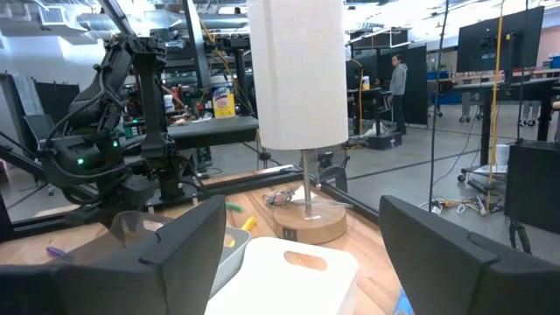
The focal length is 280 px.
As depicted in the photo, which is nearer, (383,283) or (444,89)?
(383,283)

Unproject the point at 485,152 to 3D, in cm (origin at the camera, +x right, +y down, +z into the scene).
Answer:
(235.3, -8.1, 316.3)

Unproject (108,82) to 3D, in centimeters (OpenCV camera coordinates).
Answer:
(-31.5, -14.4, 52.5)

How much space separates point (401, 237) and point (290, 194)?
0.508 metres

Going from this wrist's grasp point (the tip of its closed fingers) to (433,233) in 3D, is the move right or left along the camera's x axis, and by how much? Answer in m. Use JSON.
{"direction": "right", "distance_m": 0.032}

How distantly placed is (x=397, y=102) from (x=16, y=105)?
5716 mm

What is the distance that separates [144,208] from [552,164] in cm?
246.6

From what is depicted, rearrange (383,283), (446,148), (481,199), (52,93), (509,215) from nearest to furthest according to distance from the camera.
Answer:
(383,283) < (509,215) < (481,199) < (446,148) < (52,93)

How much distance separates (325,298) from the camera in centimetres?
29.6

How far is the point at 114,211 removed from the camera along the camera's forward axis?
515mm

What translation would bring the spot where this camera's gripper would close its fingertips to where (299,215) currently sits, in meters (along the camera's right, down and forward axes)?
(0.032, 0.086, 0.420)

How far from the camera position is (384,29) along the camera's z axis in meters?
4.962

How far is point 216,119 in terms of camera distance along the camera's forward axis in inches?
56.64

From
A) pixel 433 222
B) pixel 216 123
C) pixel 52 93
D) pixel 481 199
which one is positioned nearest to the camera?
pixel 433 222

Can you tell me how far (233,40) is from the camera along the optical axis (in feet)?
4.188

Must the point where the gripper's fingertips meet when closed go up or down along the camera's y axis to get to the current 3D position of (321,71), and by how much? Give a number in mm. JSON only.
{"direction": "up", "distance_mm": 146}

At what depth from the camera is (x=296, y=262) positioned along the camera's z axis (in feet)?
1.243

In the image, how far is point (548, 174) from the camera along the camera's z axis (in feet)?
6.240

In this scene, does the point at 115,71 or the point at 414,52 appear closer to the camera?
the point at 115,71

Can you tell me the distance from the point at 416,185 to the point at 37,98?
18.859 ft

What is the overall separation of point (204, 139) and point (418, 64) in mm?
4462

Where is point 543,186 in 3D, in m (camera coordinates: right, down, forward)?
(1.848, 0.186, 1.938)

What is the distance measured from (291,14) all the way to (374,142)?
4.816 m

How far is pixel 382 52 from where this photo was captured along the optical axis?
16.298ft

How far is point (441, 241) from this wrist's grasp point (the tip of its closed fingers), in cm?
4.9

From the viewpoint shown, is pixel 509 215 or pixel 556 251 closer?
pixel 556 251

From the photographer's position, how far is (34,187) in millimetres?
4497
